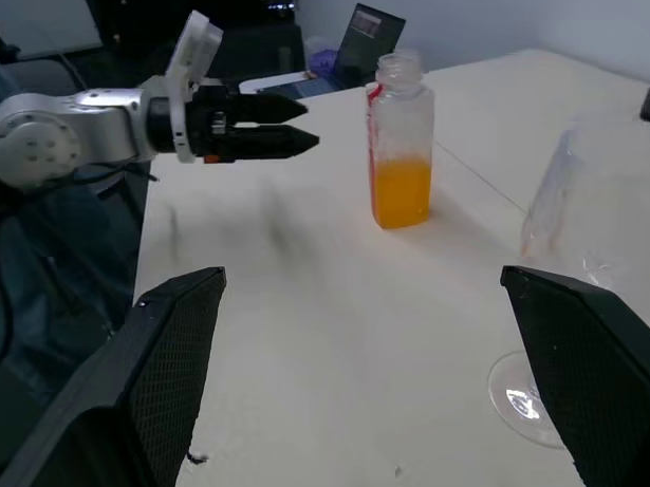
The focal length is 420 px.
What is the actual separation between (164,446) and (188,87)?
31.0 centimetres

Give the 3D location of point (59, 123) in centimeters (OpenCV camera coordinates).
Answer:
(-20.3, -9.2, 31.1)

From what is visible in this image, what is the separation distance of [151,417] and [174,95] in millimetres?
304

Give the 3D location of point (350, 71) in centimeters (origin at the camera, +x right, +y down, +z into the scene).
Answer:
(5.9, -39.4, 94.1)

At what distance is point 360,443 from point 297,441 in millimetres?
40

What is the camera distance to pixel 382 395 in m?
0.278

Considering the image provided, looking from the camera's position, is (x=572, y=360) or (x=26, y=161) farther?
(x=26, y=161)

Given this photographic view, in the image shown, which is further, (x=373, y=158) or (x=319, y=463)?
(x=373, y=158)

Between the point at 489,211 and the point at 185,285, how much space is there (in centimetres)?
39.4

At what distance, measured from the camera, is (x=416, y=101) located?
345 millimetres

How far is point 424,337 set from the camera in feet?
1.026

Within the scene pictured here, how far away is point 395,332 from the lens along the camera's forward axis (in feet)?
1.046

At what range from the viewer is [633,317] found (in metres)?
0.069

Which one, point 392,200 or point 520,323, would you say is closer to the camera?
point 520,323

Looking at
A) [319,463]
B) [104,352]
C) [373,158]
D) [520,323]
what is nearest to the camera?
[104,352]

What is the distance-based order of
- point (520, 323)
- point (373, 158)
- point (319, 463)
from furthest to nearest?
point (373, 158) → point (319, 463) → point (520, 323)

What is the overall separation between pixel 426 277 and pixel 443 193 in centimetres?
13.4

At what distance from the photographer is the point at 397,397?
0.906 ft

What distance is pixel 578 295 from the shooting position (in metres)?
0.075

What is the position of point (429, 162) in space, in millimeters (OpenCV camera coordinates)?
(97, -75, 382)

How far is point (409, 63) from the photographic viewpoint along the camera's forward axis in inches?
13.35

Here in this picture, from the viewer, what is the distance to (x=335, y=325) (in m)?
0.329

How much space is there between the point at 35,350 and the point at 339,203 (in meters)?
0.792
